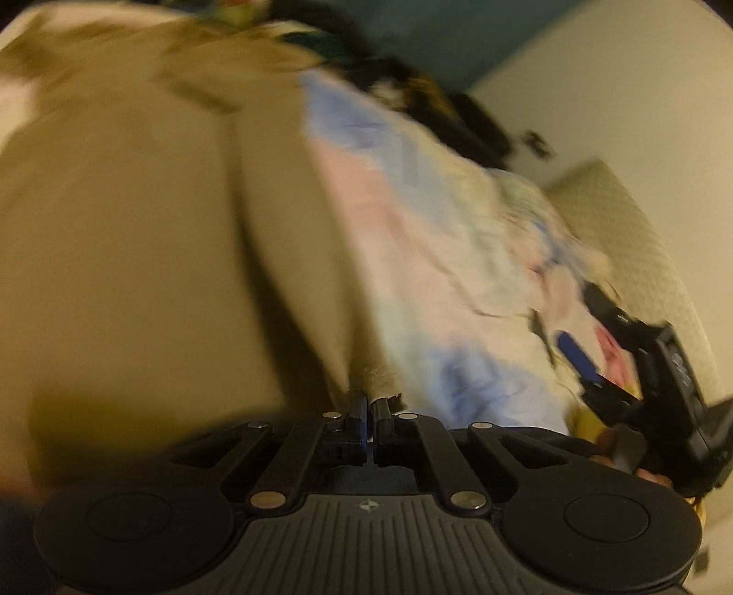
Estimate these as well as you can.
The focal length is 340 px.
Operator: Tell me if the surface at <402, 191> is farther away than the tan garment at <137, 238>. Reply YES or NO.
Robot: YES
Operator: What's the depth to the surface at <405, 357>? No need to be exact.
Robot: 35 cm
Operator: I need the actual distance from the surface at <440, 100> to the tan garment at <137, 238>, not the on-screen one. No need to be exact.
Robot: 180 cm
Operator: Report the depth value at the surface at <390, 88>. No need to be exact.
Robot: 137 cm
